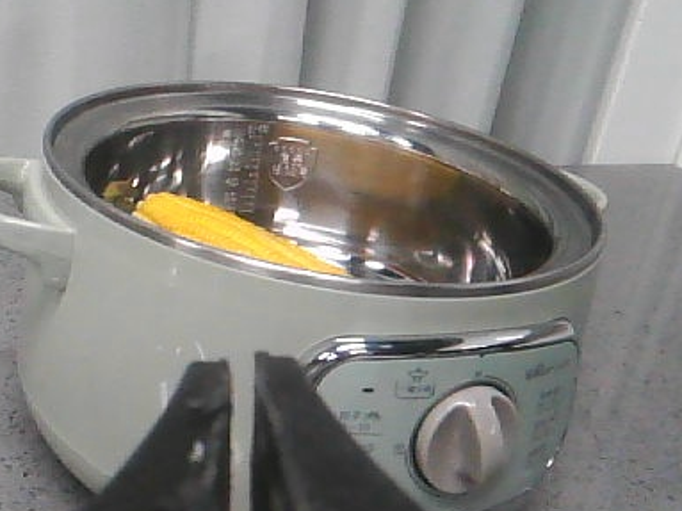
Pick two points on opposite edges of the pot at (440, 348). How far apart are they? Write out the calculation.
Physical size ≈ 21.8 cm
Edges: (24, 317), (584, 317)
Size in the image = 584 − 24 = 560 px
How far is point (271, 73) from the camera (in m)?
0.73
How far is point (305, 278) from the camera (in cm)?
28.2
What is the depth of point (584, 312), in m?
0.33
